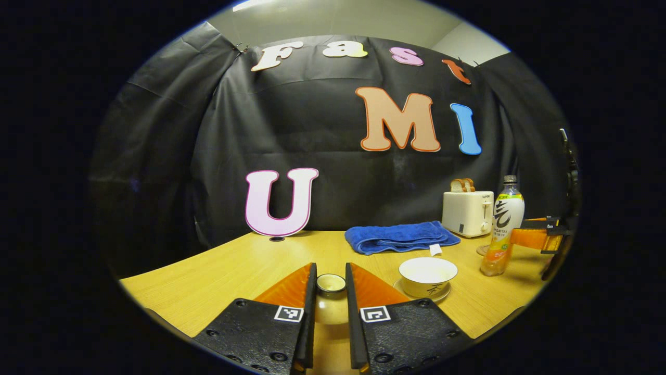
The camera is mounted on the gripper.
(1) Looking at this photo, what's the depth of the spot at 203,255? Reply in plain English.
Solution: Its depth is about 0.286 meters.
(2) Give the depth of the spot at 367,212 relative to the camera. Reply in plain English.
Solution: About 0.633 meters.
(3) Looking at this photo, what's the depth of the spot at 396,215? Reply in plain English.
Solution: That's 0.622 meters.
(4) Along the viewing direction, how far away is the spot at 448,173? Reply in plain English.
Solution: Its depth is about 0.580 meters.
(5) What distance is there between the spot at 396,215 and the spot at 396,146? Reply in plain English.
Solution: roughly 0.309 meters
